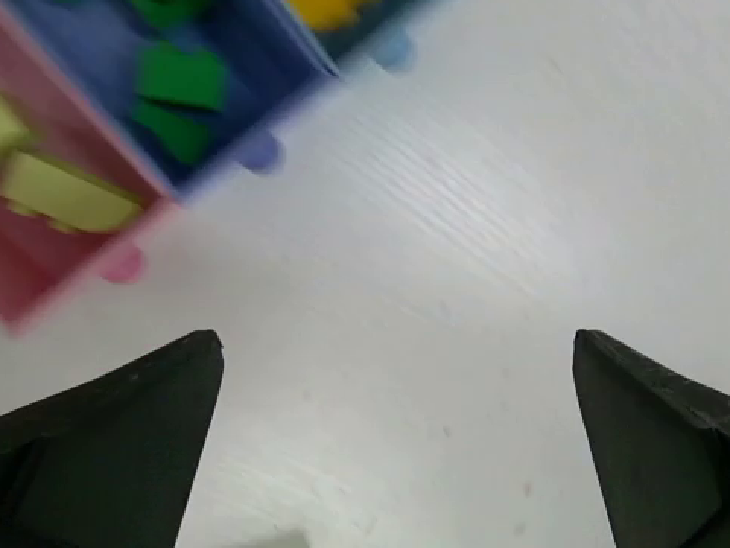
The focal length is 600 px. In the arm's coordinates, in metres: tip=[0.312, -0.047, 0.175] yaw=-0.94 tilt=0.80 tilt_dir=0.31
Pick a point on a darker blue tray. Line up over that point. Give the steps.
Darker blue tray: pixel (96, 34)
Where the gripper would land: (305, 269)
Gap right in the picture ≈ -0.089 m
Gap up in the picture ≈ 0.109 m
Picture right, in the arm's axes = (cos(yaw), sin(yaw)) = (cos(-0.94), sin(-0.94)) = (0.590, -0.808)
Picture up, in the arm's axes = (-sin(yaw), cos(yaw)) = (0.808, 0.590)
Move = gap right * picture right + gap up * picture up = -0.089 * (0.590, -0.808) + 0.109 * (0.808, 0.590) = (0.036, 0.136) m
Target = tip + move = (0.312, -0.047) + (0.036, 0.136) = (0.348, 0.089) m
Distance to move = sqrt(0.036^2 + 0.136^2) = 0.141 m
Already lined up (within 0.02 m)? 0.141 >= 0.02, so no
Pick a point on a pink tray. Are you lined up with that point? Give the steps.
Pink tray: pixel (11, 259)
Where the gripper would land: (305, 269)
Gap right in the picture ≈ -0.124 m
Gap up in the picture ≈ 0.013 m
Picture right, in the arm's axes = (cos(yaw), sin(yaw)) = (cos(-0.94), sin(-0.94)) = (0.590, -0.808)
Picture up, in the arm's axes = (-sin(yaw), cos(yaw)) = (0.808, 0.590)
Move = gap right * picture right + gap up * picture up = -0.124 * (0.590, -0.808) + 0.013 * (0.808, 0.590) = (-0.063, 0.108) m
Target = tip + move = (0.312, -0.047) + (-0.063, 0.108) = (0.249, 0.061) m
Distance to move = sqrt((-0.063)^2 + 0.108^2) = 0.125 m
Lined up (within 0.02 m)? 0.125 >= 0.02, so no
